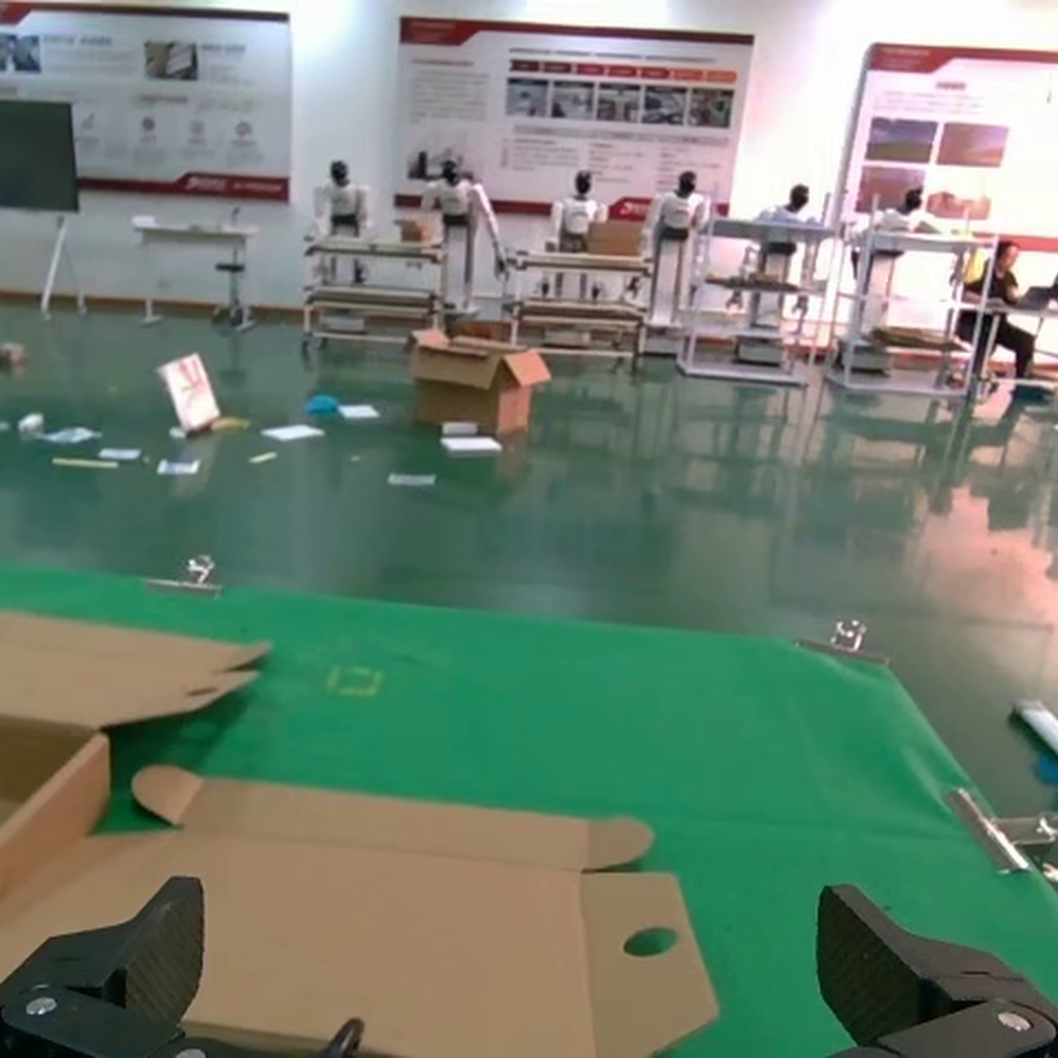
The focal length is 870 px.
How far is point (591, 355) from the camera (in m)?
6.00
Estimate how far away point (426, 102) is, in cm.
579.6
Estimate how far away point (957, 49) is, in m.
5.02
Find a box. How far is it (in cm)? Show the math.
Pixel: (470, 380)
Opposite edges: (413, 374), (529, 392)
Apparent span = sqrt((529 - 413)^2 + (392 - 374)^2) = 117 px
True span: about 59.4 cm
Distance from the camera = focal length * true span / apparent span = 870 * 59.4 / 117 = 441.7 cm
